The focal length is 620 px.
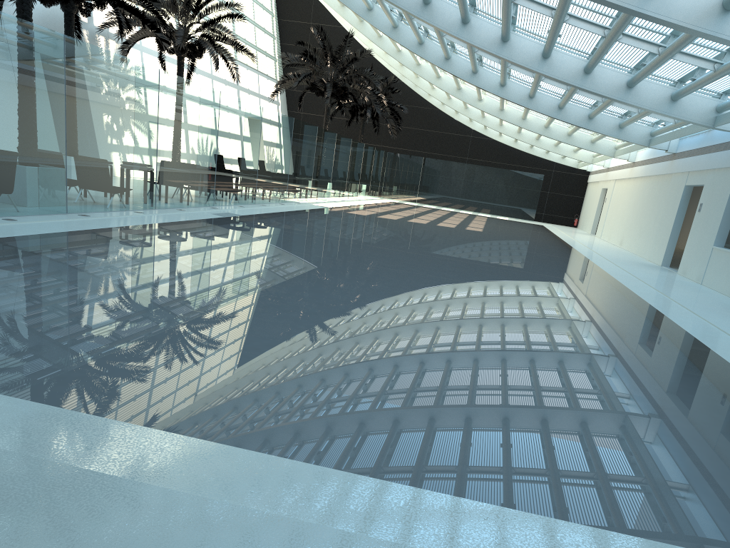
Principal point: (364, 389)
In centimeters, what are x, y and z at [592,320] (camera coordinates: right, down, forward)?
(298, -91, 814)

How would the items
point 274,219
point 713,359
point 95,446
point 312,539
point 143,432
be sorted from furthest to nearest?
point 274,219, point 713,359, point 143,432, point 95,446, point 312,539

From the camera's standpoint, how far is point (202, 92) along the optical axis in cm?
1386

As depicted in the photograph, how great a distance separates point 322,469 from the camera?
9.97 ft

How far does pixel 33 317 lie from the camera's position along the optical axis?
474 centimetres

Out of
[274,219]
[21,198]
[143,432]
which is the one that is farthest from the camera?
[274,219]

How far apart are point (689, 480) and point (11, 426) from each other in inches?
142

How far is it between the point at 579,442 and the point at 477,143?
3689 centimetres

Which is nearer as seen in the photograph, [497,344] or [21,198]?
[497,344]

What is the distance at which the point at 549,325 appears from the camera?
24.2 ft

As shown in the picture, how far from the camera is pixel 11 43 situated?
8.48 m

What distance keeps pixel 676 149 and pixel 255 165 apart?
1261 cm

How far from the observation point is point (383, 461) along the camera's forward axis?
3227mm

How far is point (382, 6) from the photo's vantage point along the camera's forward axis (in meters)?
17.1

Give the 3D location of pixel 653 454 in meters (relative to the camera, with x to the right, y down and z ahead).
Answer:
(1.79, 0.40, 3.86)

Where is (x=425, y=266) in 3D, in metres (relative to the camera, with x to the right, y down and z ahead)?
(1.06, -2.15, 10.84)

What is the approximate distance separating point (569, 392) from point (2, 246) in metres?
6.43

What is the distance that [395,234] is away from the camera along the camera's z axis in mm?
15990

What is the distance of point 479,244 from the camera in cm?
1677

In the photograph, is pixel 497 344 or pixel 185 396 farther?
pixel 497 344

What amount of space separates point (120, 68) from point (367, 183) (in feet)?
76.4

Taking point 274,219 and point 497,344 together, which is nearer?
point 497,344

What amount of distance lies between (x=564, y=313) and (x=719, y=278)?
738cm
